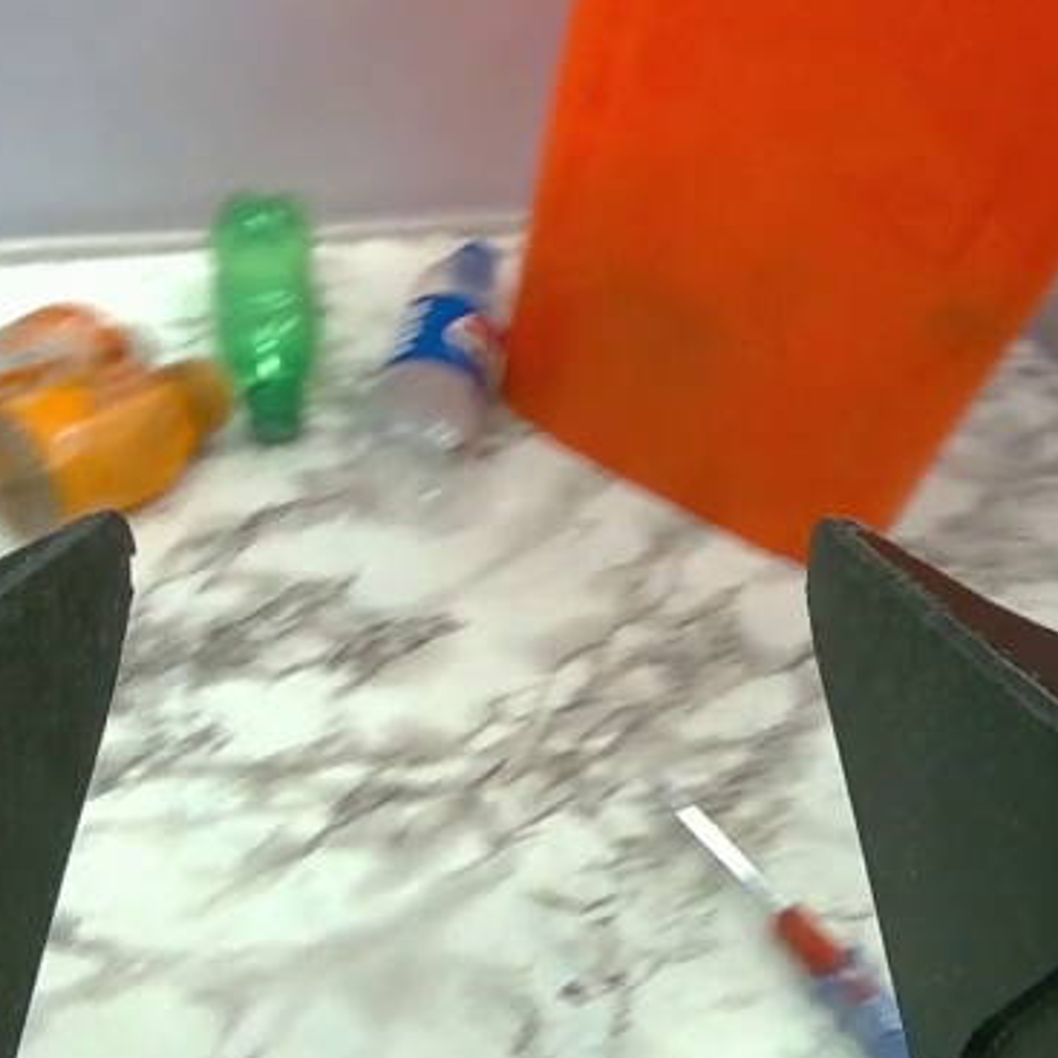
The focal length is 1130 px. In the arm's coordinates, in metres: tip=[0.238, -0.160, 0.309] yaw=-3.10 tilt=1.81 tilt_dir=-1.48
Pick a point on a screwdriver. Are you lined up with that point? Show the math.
Screwdriver: at (846, 990)
Spot straight below the gripper: below the picture
Offset right in the picture: about 0.192 m
Offset up in the picture: about 0.095 m
Picture right, in the arm's axes = (cos(yaw), sin(yaw)) = (cos(-3.10), sin(-3.10)) = (-0.999, -0.042)
Picture up, in the arm's axes = (-sin(yaw), cos(yaw)) = (0.042, -0.999)
Move = offset right * picture right + offset up * picture up = 0.192 * (-0.999, -0.042) + 0.095 * (0.042, -0.999) = (-0.188, -0.103) m
Target = tip + move = (0.238, -0.160) + (-0.188, -0.103) = (0.050, -0.263) m
Distance to move = sqrt((-0.188)^2 + (-0.103)^2) = 0.214 m
Lined up (within 0.02 m)? 0.214 >= 0.02, so no
